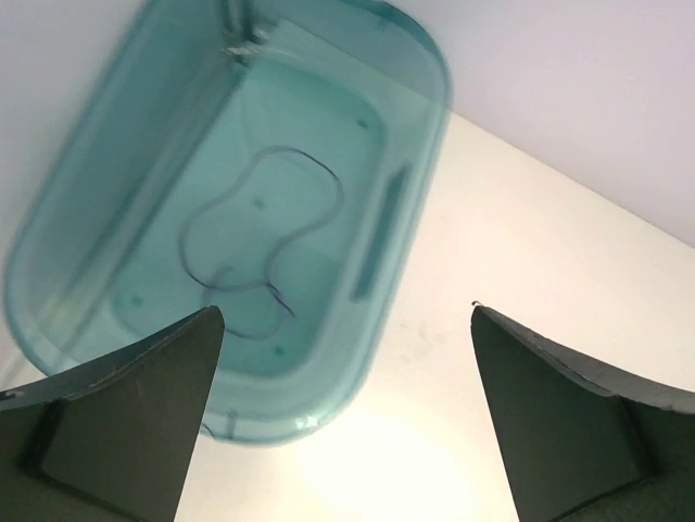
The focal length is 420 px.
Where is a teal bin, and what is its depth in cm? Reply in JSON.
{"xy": [244, 163], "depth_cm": 40.9}
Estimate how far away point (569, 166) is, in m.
0.449
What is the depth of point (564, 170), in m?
0.458
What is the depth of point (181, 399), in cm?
11.6
